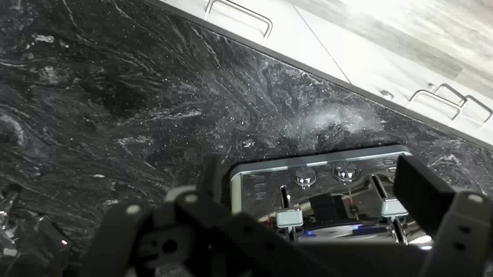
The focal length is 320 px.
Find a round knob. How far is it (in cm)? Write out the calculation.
Location: (305, 176)
Endpoints: (293, 177), (316, 177)
Apparent size = 316 − 293 = 23 px
Real size ≈ 3.3 cm
Depth = focal length × real size / apparent size = 320 × 3.3 / 23 = 45.9 cm
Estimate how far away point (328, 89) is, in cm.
44.6
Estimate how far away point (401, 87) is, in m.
0.447
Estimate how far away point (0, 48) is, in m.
0.409
